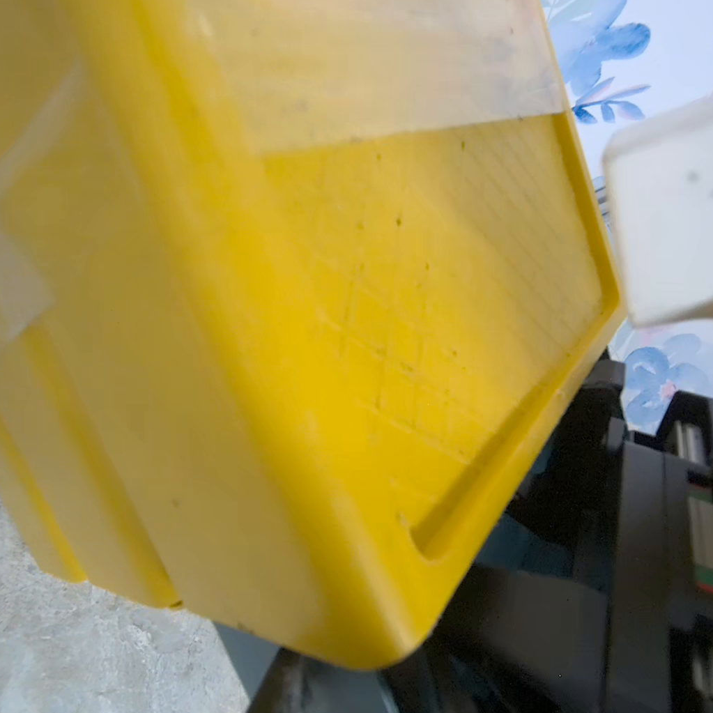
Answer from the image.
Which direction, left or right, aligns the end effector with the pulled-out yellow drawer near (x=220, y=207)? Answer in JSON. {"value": "left"}
